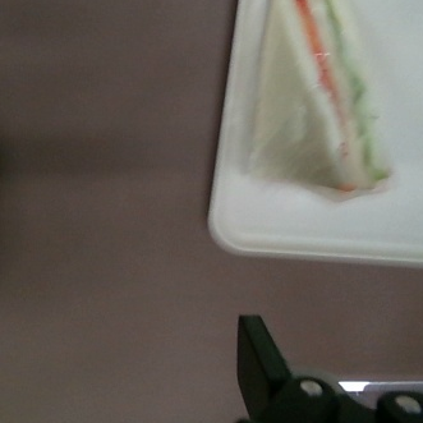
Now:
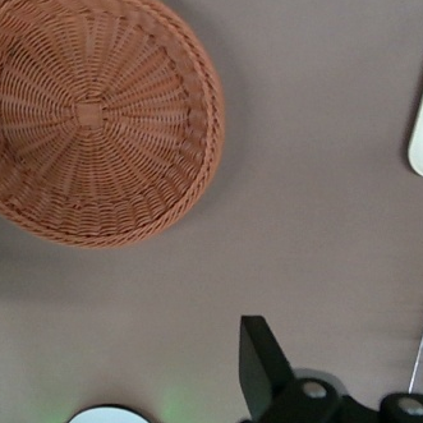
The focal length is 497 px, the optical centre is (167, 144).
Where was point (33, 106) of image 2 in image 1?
out of view
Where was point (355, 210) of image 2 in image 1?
[155, 290]
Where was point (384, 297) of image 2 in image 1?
[208, 386]
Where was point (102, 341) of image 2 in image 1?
out of view
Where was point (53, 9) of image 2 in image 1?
out of view
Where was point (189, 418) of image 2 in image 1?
out of view
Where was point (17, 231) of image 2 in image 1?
out of view
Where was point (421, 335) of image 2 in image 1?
out of view
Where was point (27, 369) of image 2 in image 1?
out of view
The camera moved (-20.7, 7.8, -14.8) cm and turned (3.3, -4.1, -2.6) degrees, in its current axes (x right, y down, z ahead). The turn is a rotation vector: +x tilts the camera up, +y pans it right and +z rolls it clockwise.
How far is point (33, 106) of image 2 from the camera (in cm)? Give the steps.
Same point in image 1: out of view, so can't triangulate
Estimated depth ≈ 55.4 cm
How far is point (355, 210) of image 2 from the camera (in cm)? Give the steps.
Same point in image 1: (155, 290)
Lens distortion: small
Corrected for the turn = (155, 290) rotated by (-3.3, 4.1, 2.6) degrees = (183, 322)
Shift in x = 183 − 355 = -172 px
Pixels from centre = 183 − 167 = 16 px
Depth = (focal length × move right − pixels from centre × move ahead) / shift = (497 × (-20.7) − 16 × (-14.8)) / (-172) = (-10287.9 − (-236.8)) / (-172) = -10051.1 / (-172) = 58.4 cm
